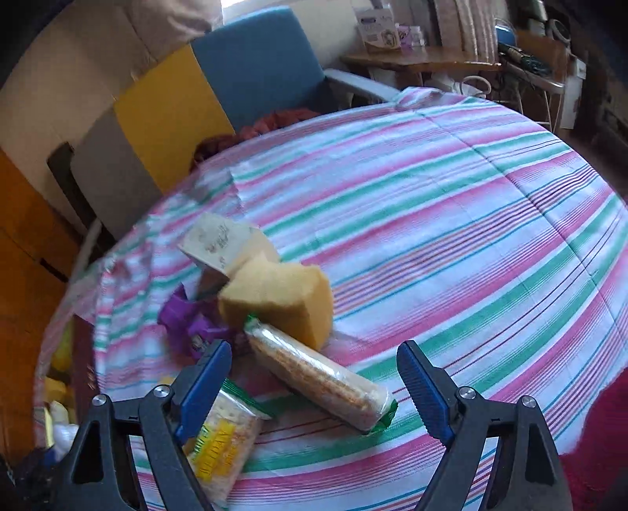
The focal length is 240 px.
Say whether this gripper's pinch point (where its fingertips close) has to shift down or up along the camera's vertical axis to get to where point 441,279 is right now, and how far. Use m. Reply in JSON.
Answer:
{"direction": "up", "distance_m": 0.032}

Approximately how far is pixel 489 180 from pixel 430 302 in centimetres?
18.1

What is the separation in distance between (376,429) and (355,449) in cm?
3.1

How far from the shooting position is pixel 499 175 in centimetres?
21.0

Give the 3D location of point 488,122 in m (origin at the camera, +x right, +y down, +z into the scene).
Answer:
(0.304, -0.261, 0.268)

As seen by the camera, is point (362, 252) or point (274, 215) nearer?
point (362, 252)

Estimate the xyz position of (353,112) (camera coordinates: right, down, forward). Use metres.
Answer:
(0.075, -0.299, 0.370)

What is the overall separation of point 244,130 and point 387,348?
22.72 inches

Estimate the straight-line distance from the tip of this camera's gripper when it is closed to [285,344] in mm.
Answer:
19

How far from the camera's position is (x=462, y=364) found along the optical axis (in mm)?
138

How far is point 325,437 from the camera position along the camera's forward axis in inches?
5.59

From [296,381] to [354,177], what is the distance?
0.238 m

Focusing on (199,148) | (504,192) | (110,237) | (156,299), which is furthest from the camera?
(110,237)

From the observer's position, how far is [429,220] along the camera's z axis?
0.690ft

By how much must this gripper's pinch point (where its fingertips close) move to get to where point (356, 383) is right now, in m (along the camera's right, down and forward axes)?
(0.022, 0.020, -0.014)

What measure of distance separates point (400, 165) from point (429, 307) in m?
0.186

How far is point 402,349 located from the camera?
0.105 metres

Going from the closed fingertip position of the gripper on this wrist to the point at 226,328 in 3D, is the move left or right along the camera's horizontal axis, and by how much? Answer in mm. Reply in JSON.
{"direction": "left", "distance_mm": 73}

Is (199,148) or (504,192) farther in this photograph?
(199,148)

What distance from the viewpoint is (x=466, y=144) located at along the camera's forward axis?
25.2 cm

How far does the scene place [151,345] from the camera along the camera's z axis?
22.9cm

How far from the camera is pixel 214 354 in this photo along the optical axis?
96mm

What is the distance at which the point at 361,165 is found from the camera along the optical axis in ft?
0.924

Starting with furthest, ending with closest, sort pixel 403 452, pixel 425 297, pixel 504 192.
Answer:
pixel 504 192 > pixel 425 297 > pixel 403 452

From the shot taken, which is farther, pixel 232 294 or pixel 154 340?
pixel 154 340

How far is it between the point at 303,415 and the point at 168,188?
95.1 cm

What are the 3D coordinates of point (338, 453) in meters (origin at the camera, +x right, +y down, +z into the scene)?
(0.018, 0.124, 0.133)
